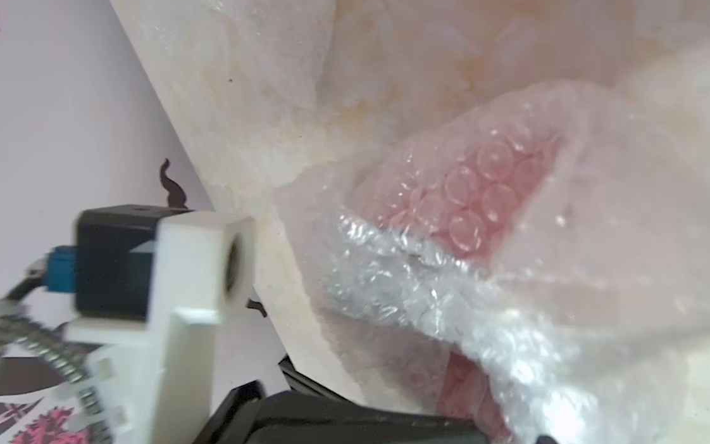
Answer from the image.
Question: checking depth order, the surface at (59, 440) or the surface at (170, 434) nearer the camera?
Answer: Between the surface at (59, 440) and the surface at (170, 434), the one closer to the camera is the surface at (170, 434).

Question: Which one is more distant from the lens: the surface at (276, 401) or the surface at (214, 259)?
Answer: Between the surface at (276, 401) and the surface at (214, 259), the one lying at greater depth is the surface at (276, 401).

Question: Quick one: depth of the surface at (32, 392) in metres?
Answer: The camera sees the surface at (32, 392) at a depth of 0.525 metres.

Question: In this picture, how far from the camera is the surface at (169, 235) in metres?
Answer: The camera is separated from the surface at (169, 235) by 0.134 metres.

